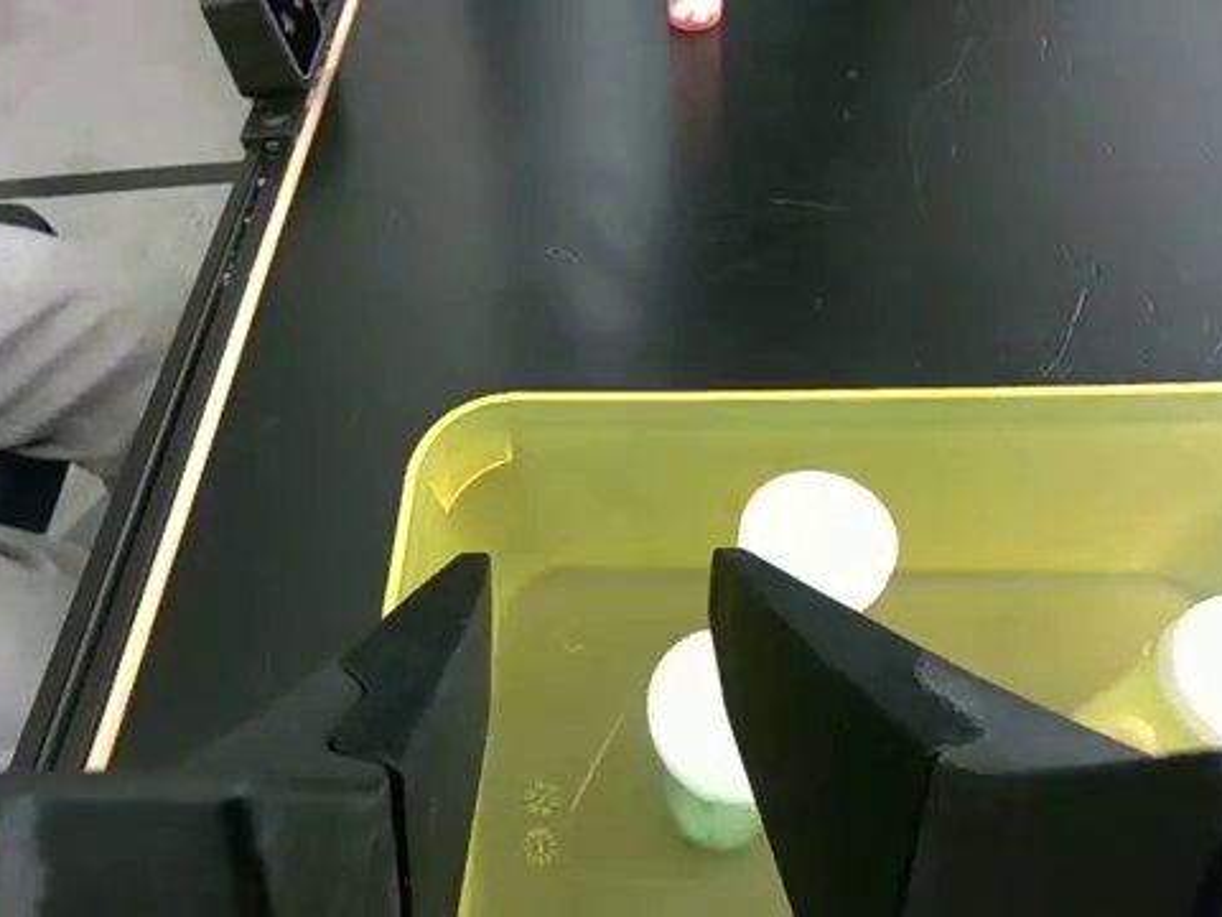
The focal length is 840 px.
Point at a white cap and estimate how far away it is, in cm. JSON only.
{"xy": [818, 526], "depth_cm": 13.7}
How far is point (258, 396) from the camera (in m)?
0.247
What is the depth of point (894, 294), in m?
0.244
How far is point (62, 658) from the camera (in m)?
0.206
